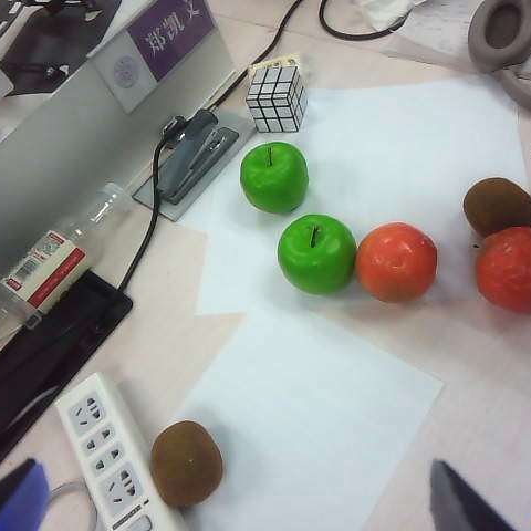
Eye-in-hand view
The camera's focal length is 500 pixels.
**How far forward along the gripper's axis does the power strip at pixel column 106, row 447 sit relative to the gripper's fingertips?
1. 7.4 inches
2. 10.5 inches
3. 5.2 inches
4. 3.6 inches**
2

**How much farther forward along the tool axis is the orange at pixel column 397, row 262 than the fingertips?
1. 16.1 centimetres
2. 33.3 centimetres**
2

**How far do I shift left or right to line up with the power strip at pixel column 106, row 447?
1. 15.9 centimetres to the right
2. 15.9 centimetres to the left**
2

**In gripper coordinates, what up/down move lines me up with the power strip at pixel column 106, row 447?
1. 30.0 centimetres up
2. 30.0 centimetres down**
2

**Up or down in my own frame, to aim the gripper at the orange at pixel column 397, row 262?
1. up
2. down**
2

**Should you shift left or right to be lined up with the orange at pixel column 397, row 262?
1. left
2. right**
2

